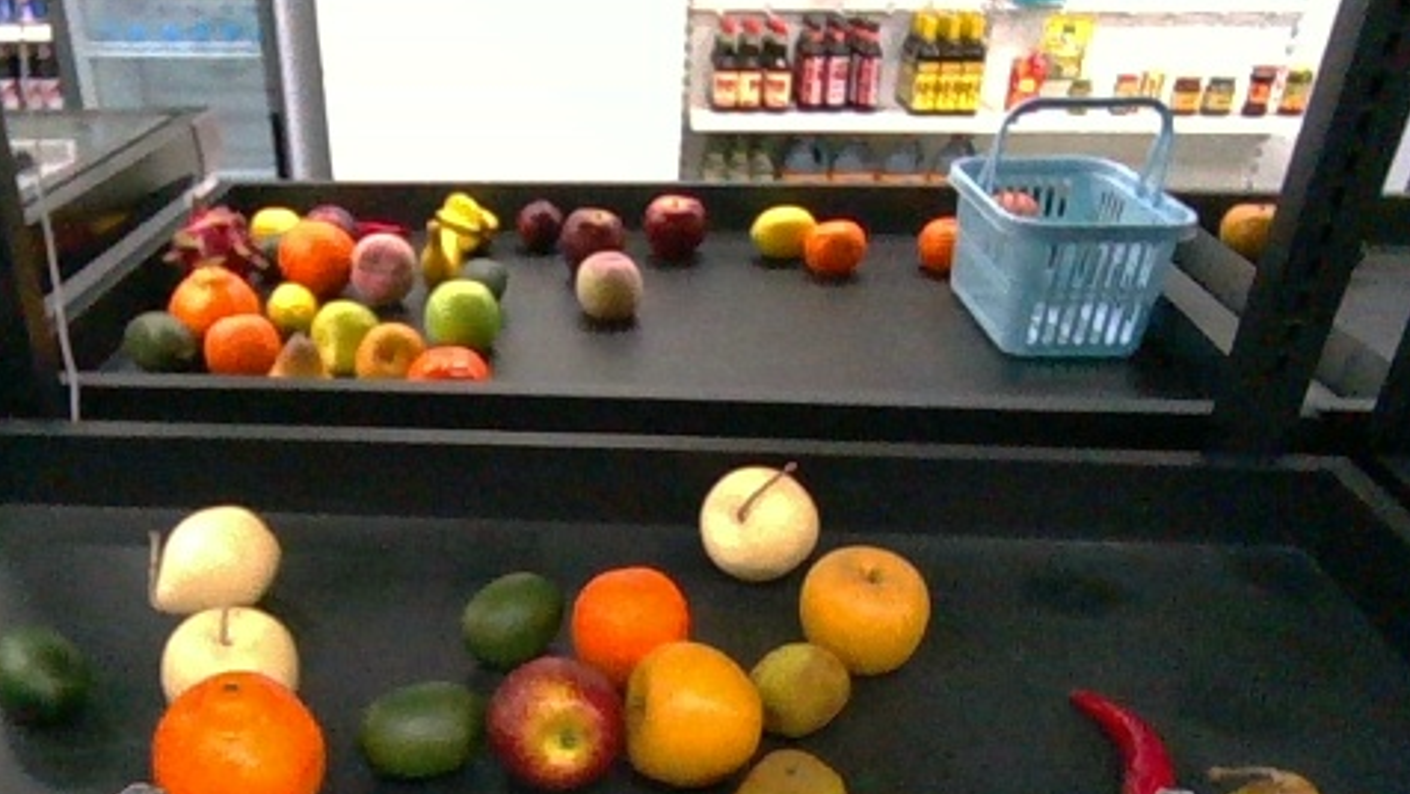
(1) If a cloth is pulled across the picture starting from the right edge, which gets covered first: the yellow-orange fruit at pixel column 691, row 715 or the red chili at pixel column 1141, row 765?
Solution: the red chili
(2) If crop_x is updated from the yellow-orange fruit at pixel column 691, row 715's center x to the red chili at pixel column 1141, row 765's center x, does the crop move toward the right or left?
Solution: right
